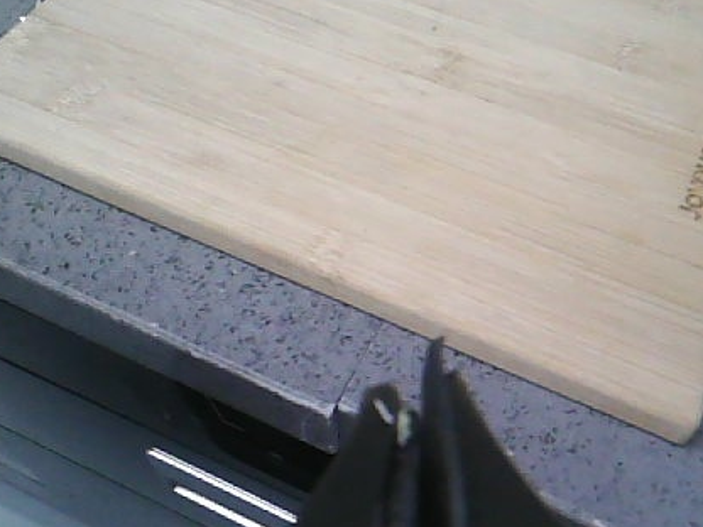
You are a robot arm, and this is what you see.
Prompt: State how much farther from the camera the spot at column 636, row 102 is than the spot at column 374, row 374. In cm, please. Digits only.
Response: 4.7

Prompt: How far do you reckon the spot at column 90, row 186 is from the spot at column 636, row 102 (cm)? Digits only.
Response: 23.0

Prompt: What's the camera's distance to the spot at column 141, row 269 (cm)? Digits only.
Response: 33.0

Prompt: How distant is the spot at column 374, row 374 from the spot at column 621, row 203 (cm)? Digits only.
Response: 11.7

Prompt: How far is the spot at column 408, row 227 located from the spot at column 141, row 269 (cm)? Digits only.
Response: 10.5

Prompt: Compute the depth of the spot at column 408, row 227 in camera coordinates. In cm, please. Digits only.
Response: 31.7

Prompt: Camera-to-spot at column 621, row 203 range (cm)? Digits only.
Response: 32.0

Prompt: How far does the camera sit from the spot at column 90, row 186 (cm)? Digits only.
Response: 34.2

